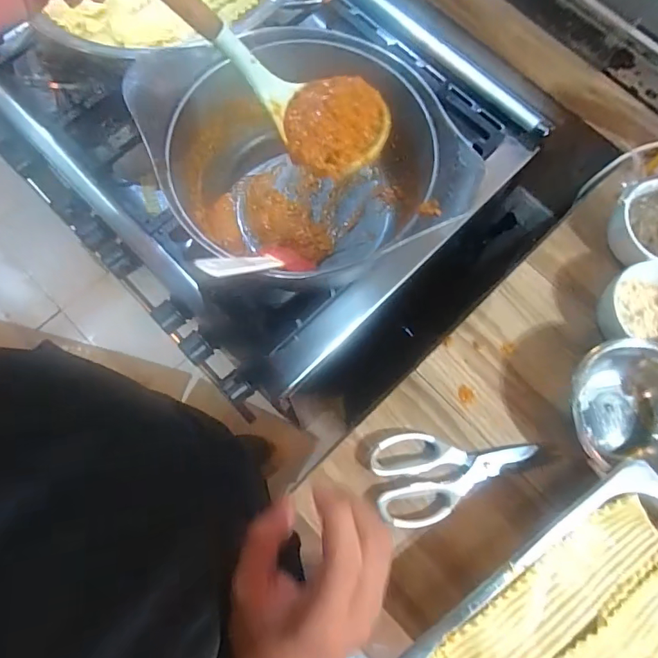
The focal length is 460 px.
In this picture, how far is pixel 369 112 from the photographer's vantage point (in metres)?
0.330

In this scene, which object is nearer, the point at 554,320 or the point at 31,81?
the point at 554,320

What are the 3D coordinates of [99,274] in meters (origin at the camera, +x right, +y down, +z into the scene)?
(-0.736, -0.174, 1.481)

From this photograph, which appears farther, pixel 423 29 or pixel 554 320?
pixel 423 29

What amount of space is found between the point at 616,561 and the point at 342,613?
0.336 metres

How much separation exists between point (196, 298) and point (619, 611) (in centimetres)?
58.6

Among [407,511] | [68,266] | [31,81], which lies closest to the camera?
[407,511]

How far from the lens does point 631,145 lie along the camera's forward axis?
0.624 m

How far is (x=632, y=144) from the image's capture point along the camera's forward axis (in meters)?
0.624

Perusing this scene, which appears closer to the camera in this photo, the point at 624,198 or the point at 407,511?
the point at 407,511

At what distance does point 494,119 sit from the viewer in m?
0.679

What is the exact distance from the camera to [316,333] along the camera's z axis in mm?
604

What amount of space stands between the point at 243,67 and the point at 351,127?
8.4 centimetres

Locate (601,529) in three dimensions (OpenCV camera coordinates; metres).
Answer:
(0.266, 0.196, 0.452)

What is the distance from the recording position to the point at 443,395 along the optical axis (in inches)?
20.69

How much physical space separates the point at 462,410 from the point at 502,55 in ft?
1.705

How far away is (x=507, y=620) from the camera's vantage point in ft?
1.405

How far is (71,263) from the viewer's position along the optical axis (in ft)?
4.871

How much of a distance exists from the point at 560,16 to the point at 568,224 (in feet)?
1.028

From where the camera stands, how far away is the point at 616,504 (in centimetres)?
45.4

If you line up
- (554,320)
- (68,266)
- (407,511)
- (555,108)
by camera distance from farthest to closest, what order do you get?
(68,266), (555,108), (554,320), (407,511)

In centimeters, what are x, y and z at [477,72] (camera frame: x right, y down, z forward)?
(21.8, -37.8, 68.0)

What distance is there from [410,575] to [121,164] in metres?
0.641
